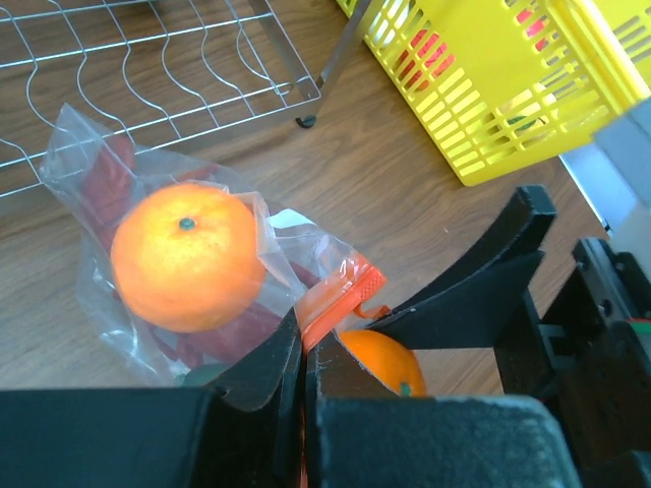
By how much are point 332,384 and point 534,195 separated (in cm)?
12.5

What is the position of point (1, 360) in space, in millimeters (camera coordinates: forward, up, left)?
(309, -89, 261)

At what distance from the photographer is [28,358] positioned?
31.6 centimetres

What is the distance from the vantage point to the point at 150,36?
16.35 inches

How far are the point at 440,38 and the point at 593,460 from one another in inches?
16.56

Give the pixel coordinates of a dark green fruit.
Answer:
(202, 374)

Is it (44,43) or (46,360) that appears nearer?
(46,360)

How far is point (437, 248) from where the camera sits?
0.497 metres

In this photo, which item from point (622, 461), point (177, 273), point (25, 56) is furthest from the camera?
point (25, 56)

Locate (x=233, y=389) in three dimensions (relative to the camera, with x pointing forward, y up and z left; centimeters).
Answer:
(7.3, -2.6, 1.8)

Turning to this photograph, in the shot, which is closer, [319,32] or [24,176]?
[24,176]

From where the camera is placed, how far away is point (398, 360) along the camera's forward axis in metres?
0.194

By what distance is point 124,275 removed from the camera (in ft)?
0.639

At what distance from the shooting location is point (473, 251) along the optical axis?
185mm

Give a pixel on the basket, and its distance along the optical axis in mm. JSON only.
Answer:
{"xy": [488, 122], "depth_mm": 439}

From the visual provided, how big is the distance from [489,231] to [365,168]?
1.046 feet

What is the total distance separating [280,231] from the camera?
0.199m

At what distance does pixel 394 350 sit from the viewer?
0.651 feet

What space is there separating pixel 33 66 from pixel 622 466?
1.609 feet
